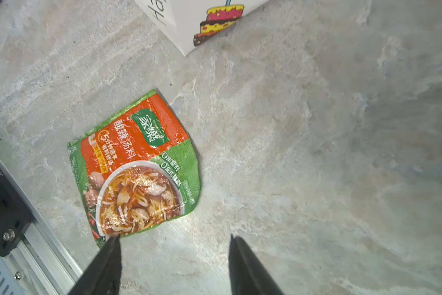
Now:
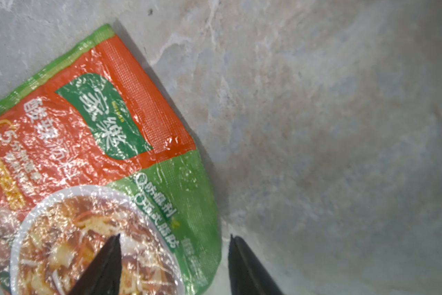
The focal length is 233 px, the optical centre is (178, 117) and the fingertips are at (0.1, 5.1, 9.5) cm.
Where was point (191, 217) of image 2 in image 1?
[187, 170]
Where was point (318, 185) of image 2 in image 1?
[238, 150]
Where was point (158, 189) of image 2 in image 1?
[172, 159]
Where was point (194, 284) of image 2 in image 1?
[189, 203]
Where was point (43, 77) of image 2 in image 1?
[123, 111]
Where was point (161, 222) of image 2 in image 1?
[173, 174]
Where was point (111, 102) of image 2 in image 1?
[153, 120]
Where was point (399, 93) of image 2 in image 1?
[261, 111]
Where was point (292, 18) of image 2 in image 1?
[222, 86]
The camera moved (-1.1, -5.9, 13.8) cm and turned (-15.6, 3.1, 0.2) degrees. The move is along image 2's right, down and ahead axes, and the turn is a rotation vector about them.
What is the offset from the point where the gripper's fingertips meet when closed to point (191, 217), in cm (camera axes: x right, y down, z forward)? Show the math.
Same point in image 1: (187, 170)
Lens distortion: small
With the camera's turn undone = (187, 170) rotated by (15.6, -3.1, -0.2) degrees = (174, 106)
Disparity in y = 106 - 217 = -111 px
Pixels from centre = 106 - 117 = -11 px
Depth = (focal length × move down - pixels from centre × move ahead) / disparity = (233 × (-5.9) - (-11) × 13.8) / (-111) = (-1374.7 - (-151.8)) / (-111) = -1222.9 / (-111) = 11.0 cm
Right of the camera ≈ 0.6 cm
Down from the camera ≈ 4.4 cm
Offset = (right, down, depth) - fingertips = (0.6, 4.4, 11.0) - (0.1, 5.1, 9.5) = (0.5, -0.7, 1.5) cm
Between the fingers? no
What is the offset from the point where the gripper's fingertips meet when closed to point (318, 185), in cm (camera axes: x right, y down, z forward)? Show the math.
Same point in image 1: (238, 150)
Lens distortion: small
With the camera's turn undone = (238, 150) rotated by (15.6, -3.1, -0.2) degrees = (225, 86)
Disparity in y = 86 - 185 = -99 px
Pixels from centre = 86 - 117 = -31 px
Depth = (focal length × move down - pixels from centre × move ahead) / disparity = (233 × (-5.9) - (-31) × 13.8) / (-99) = (-1374.7 - (-427.8)) / (-99) = -946.9 / (-99) = 9.6 cm
Right of the camera ≈ 5.7 cm
Down from the camera ≈ 2.6 cm
Offset = (right, down, depth) - fingertips = (5.7, 2.6, 9.6) - (0.1, 5.1, 9.5) = (5.6, -2.5, 0.1) cm
Between the fingers? no
